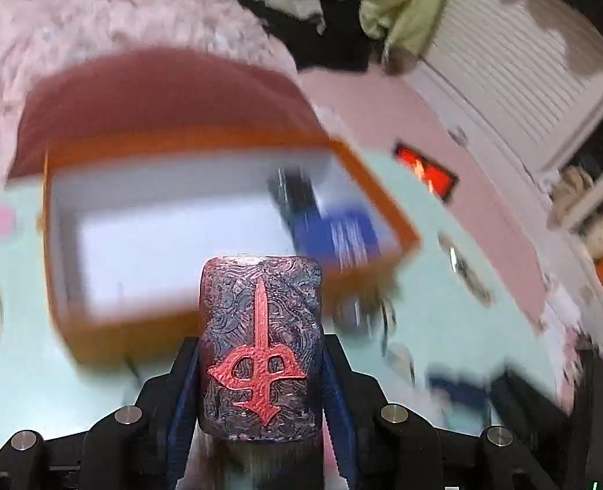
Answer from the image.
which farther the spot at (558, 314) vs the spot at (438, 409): the spot at (558, 314)
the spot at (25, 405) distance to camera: 143 millimetres
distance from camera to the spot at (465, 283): 344 millimetres
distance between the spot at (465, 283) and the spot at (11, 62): 764 millimetres
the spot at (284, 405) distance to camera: 97 millimetres
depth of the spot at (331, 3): 1063 millimetres
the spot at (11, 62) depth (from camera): 415 millimetres
